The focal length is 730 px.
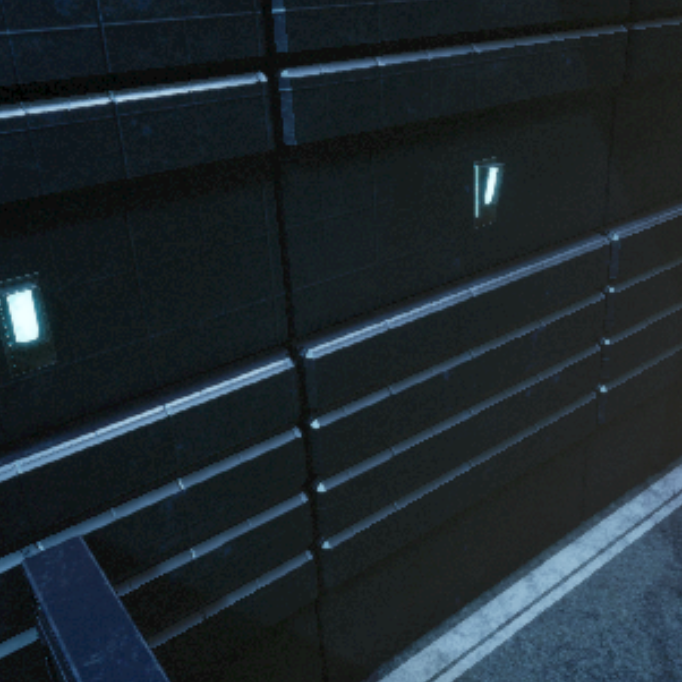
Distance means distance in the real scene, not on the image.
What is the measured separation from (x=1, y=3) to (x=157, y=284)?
285 centimetres

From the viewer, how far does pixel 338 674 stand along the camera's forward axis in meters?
11.1

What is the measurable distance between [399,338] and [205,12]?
4590mm

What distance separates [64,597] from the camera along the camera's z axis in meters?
6.66

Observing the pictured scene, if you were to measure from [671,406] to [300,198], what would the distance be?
10567 millimetres

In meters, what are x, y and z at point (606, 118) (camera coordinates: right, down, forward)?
(4.00, -3.38, 10.74)

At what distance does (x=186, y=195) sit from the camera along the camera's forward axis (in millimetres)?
7126

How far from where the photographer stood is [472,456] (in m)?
11.3

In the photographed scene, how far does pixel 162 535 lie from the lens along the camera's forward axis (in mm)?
8069

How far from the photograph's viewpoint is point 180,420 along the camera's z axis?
25.3ft

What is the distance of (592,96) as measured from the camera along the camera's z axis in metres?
10.4

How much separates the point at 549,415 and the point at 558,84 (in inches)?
211

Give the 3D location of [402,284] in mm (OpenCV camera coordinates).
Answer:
(786, -762, 9309)

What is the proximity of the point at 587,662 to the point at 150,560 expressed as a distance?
723cm

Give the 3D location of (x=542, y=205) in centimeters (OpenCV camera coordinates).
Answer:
(295, -202, 1050)

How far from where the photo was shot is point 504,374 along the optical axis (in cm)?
1089

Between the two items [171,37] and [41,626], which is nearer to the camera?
[171,37]

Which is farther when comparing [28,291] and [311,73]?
[311,73]

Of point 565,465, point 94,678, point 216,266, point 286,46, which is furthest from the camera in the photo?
point 565,465

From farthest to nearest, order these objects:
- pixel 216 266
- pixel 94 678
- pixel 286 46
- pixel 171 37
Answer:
pixel 216 266 → pixel 286 46 → pixel 171 37 → pixel 94 678

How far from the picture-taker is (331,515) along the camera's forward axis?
960 centimetres

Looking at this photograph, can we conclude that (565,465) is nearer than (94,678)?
No

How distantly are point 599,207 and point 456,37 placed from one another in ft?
14.2
